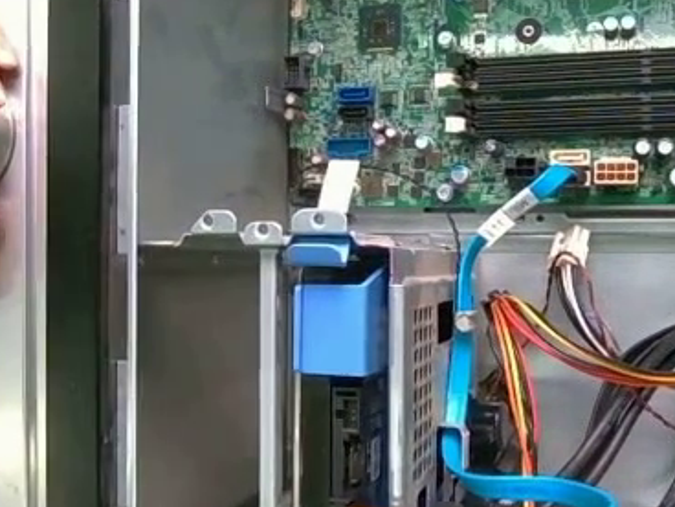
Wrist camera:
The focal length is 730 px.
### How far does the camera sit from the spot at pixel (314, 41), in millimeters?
~366mm

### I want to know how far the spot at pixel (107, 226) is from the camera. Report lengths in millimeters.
~223mm

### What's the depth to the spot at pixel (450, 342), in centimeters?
~28.1cm

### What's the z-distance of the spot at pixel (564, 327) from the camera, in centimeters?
~32.9cm

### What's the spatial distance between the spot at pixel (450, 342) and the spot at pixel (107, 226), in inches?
~5.2in

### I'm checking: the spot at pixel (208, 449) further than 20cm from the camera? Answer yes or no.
Yes

